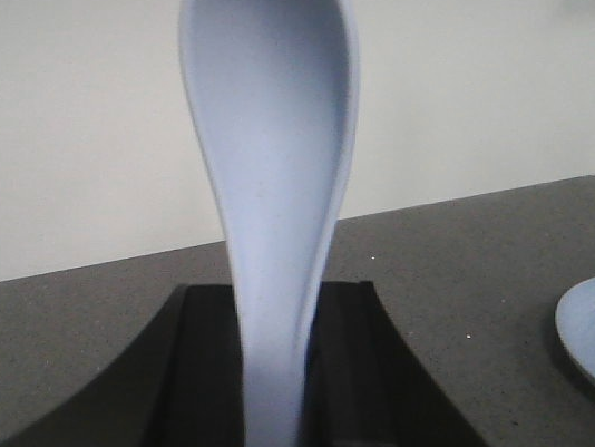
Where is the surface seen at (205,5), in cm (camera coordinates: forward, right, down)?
(11.1, -1.9, -4.5)

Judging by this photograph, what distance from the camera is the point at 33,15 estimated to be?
62.7 centimetres

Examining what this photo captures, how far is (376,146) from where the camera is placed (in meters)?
0.809

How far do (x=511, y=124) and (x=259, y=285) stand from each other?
823 mm

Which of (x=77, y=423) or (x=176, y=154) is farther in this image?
(x=176, y=154)

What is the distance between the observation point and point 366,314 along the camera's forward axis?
0.109 meters

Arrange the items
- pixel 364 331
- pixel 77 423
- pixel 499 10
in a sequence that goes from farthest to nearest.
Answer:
1. pixel 499 10
2. pixel 364 331
3. pixel 77 423

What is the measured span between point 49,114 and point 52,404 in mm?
348

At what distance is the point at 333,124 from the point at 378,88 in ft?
2.246

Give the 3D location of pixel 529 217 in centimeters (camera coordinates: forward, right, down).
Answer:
(81.1, 33.2, -0.9)

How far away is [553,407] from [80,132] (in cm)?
60.5

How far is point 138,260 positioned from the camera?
2.563ft

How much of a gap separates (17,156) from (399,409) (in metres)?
0.723

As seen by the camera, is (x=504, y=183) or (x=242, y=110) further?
(x=504, y=183)

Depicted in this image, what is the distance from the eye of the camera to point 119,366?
0.273 ft

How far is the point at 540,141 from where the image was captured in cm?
87.5

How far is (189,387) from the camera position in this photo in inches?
3.32

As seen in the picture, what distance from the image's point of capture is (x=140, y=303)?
68.8 centimetres

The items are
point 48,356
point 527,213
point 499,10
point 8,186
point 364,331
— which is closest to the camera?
point 364,331

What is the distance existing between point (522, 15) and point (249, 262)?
0.795 metres

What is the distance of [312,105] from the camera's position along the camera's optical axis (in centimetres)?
11.7

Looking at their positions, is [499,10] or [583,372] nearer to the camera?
[583,372]

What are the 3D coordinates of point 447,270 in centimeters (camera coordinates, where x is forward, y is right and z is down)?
(70.9, 18.7, 5.8)
